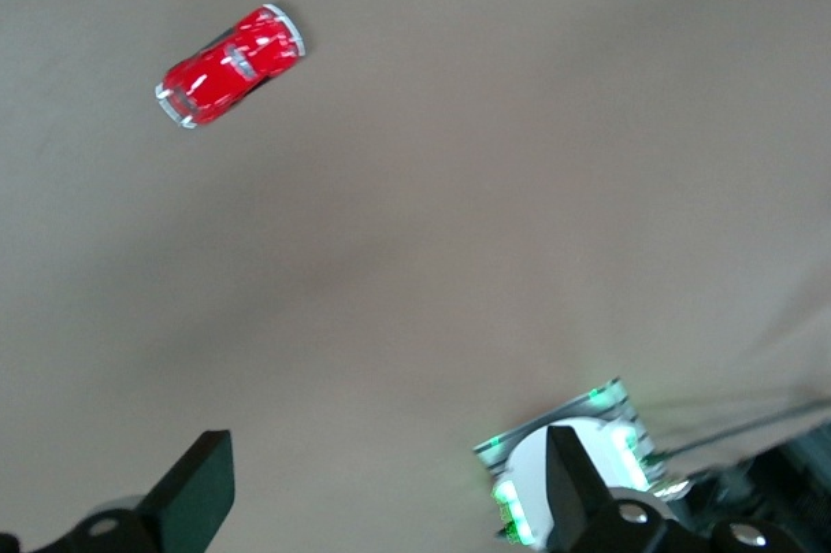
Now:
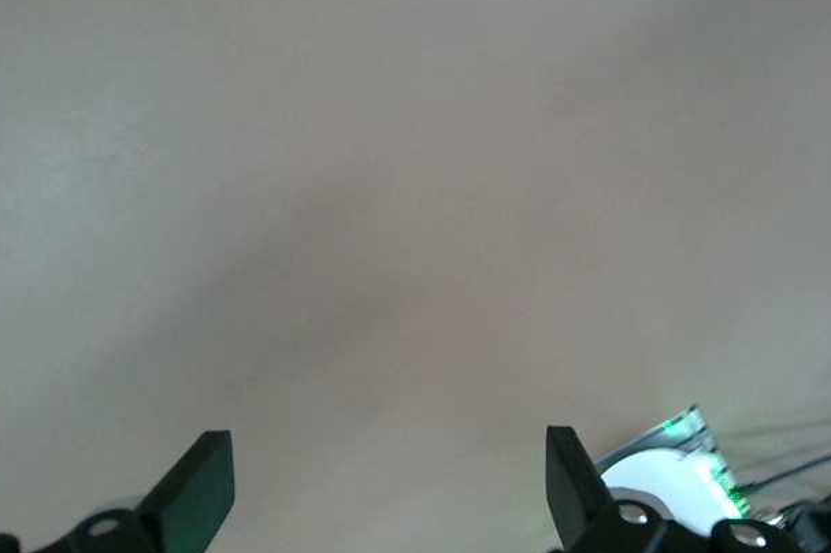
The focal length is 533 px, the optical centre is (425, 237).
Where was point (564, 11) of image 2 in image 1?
out of view
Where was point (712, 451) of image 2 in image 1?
[632, 419]
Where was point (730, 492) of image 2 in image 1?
[642, 459]
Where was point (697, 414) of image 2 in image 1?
[620, 385]
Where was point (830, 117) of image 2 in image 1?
[771, 106]
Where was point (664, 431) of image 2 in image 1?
[588, 400]
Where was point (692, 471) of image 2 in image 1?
[608, 440]
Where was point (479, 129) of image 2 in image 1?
[406, 100]
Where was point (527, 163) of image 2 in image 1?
[456, 138]
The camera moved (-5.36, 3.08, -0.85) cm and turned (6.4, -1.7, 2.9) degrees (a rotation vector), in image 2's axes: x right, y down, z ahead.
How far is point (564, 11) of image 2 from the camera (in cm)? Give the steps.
In image 1: out of view, so can't triangulate
Estimated depth: about 43.2 cm
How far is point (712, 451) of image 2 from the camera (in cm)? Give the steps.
In image 1: (632, 419)
Lens distortion: small
With the camera's turn undone = (632, 419) rotated by (-6.4, 1.7, -2.9) degrees = (671, 479)
Shift in x = 671 - 712 = -41 px
Pixels from centre = 671 - 425 = 246 px
Depth = (focal length * move right - pixels from centre * move ahead) / shift = (533 * (-5.36) - 246 * (-0.85)) / (-41) = (-2856.88 - (-209.1)) / (-41) = -2647.78 / (-41) = 64.6 cm
